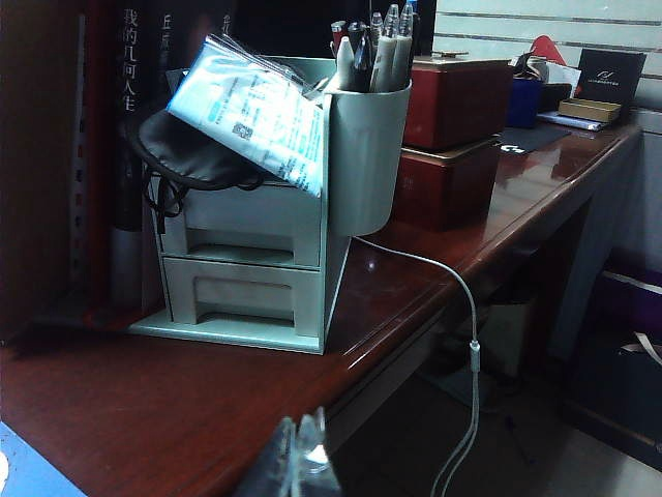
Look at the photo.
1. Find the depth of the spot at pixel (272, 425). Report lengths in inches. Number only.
11.6
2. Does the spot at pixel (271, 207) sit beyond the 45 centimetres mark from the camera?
No
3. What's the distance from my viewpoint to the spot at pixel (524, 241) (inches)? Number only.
23.5
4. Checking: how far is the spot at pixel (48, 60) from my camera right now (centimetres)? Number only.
28.3
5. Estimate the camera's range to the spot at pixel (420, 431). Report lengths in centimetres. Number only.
123.8
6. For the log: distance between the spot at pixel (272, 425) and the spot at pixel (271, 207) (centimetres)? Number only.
13.9
